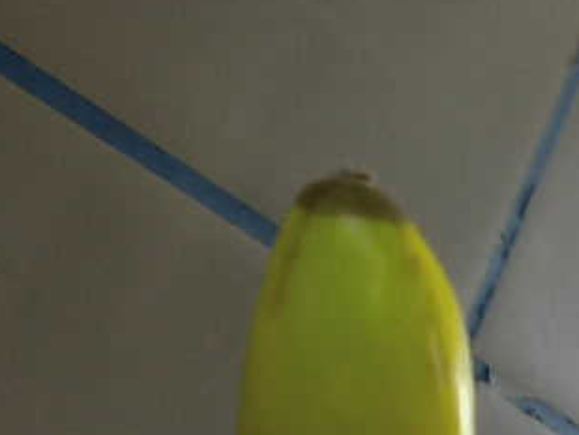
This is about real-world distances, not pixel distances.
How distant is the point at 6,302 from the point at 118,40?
0.349 ft

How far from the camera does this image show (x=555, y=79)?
44.8 centimetres

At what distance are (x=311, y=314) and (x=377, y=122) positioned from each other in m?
0.255

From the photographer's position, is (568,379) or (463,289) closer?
(463,289)

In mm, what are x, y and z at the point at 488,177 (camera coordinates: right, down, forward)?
(98, -20, 431)

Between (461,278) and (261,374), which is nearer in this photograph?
(261,374)

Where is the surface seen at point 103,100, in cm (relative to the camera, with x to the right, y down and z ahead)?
(-7.1, -4.5, 33.2)

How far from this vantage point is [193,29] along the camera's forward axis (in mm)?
347

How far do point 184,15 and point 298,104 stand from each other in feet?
0.208

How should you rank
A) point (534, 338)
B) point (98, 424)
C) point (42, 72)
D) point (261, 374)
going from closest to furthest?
point (261, 374) < point (42, 72) < point (98, 424) < point (534, 338)

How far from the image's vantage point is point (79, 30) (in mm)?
324

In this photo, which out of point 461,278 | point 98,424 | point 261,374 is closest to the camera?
point 261,374

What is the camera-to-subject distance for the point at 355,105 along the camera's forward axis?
38.9 cm

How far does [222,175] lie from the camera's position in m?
0.359

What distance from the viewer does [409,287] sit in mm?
152

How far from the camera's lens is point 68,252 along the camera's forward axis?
331mm

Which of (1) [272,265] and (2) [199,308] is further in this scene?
(2) [199,308]

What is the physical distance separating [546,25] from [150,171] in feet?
0.740

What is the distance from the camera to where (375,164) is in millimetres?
397

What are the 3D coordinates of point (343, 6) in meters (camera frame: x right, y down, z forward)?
(0.024, -0.094, 0.381)

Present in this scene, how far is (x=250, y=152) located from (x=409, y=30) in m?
0.100

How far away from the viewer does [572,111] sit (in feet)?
1.496
